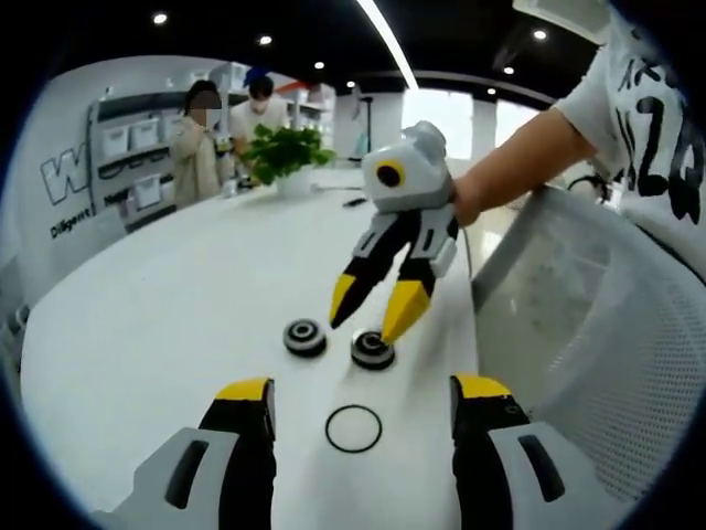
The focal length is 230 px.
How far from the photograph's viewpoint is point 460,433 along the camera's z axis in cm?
7.2

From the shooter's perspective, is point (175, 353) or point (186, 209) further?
point (186, 209)

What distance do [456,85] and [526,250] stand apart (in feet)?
17.215

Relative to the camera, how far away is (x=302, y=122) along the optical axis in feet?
10.914

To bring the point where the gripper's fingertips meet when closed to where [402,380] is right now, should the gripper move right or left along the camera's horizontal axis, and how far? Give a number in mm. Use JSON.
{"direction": "right", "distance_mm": 36}

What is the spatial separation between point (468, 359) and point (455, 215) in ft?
0.471

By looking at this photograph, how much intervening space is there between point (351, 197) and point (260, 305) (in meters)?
0.661

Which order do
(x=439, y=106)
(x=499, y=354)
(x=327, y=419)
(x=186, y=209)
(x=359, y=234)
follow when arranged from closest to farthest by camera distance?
1. (x=327, y=419)
2. (x=499, y=354)
3. (x=359, y=234)
4. (x=186, y=209)
5. (x=439, y=106)

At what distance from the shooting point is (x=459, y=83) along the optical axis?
131.68 inches

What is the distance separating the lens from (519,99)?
3.013 meters

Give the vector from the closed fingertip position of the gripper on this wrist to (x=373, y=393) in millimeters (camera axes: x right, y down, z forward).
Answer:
(9, 47, 68)

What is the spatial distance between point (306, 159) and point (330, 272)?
590mm

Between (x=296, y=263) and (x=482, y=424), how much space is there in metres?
0.367

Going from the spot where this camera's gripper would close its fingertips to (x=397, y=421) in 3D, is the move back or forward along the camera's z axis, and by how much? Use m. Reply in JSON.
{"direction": "forward", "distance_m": 0.044}

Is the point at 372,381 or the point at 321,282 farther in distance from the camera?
the point at 321,282

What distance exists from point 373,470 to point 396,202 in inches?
9.07

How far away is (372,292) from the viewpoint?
0.318 m

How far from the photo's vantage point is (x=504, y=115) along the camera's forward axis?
331.8 centimetres

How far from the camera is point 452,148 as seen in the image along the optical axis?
4016 millimetres

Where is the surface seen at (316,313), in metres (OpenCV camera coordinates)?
(-0.052, 0.050, 0.278)

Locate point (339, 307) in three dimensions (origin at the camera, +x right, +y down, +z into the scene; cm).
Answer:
(-1.7, 2.9, 19.1)

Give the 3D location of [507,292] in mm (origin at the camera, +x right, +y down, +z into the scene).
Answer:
(205, 28, 276)

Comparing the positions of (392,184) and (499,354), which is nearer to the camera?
(392,184)

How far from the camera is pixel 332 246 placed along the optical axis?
45.0 cm

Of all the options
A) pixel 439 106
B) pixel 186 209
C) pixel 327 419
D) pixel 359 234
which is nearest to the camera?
pixel 327 419

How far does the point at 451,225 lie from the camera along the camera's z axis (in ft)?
0.620

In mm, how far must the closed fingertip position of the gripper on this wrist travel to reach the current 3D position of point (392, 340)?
47
